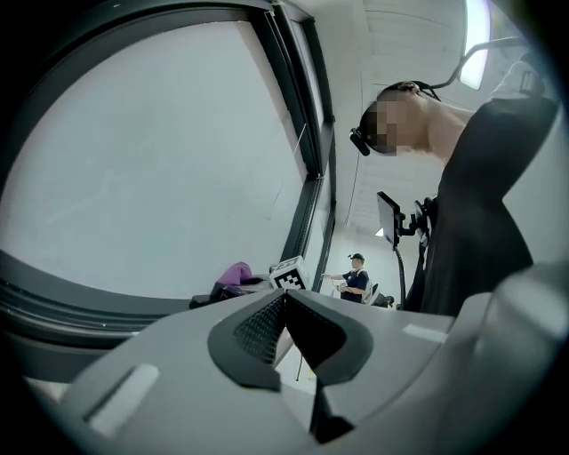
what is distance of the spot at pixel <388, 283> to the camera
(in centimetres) Approx. 286.2 centimetres.
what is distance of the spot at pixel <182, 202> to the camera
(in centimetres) Approx. 20.5 centimetres.
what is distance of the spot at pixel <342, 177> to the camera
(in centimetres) Approx. 185.2 centimetres.
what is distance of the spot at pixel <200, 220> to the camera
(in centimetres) Approx. 24.8 centimetres.
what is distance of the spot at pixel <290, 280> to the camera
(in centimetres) Approx. 26.6 centimetres.
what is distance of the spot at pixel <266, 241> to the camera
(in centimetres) Approx. 50.8 centimetres.
